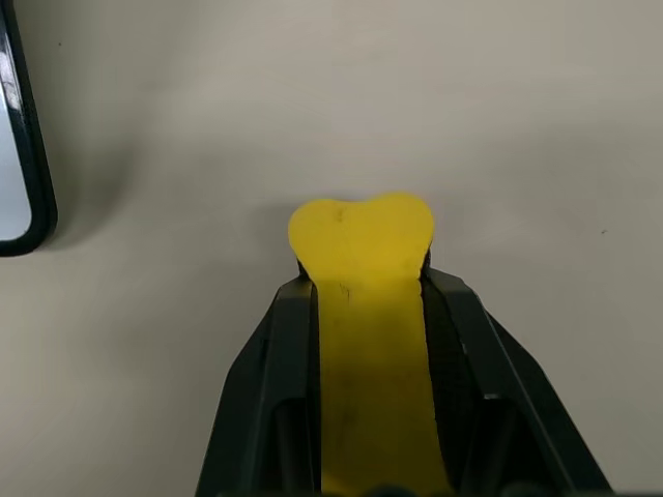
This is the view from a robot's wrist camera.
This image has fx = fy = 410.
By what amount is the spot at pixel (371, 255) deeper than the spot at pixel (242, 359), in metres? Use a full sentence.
With the spot at pixel (242, 359) set to zero depth, the spot at pixel (371, 255) sits at 0.024 m.
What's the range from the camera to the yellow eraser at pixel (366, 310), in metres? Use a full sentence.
The yellow eraser at pixel (366, 310) appears at a camera distance of 0.087 m.
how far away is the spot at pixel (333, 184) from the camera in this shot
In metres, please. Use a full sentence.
The camera sees the spot at pixel (333, 184) at a depth of 0.116 m.
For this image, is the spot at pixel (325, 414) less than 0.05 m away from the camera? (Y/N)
N.
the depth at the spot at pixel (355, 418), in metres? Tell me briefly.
The depth of the spot at pixel (355, 418) is 0.080 m.
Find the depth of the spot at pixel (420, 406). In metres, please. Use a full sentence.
Relative to the camera, the spot at pixel (420, 406) sits at a depth of 0.080 m.
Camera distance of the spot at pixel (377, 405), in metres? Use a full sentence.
Measured from the camera, the spot at pixel (377, 405) is 0.080 m away.
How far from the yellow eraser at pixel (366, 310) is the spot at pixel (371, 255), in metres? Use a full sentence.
A straight line from the spot at pixel (371, 255) to the yellow eraser at pixel (366, 310) would be 0.013 m long.
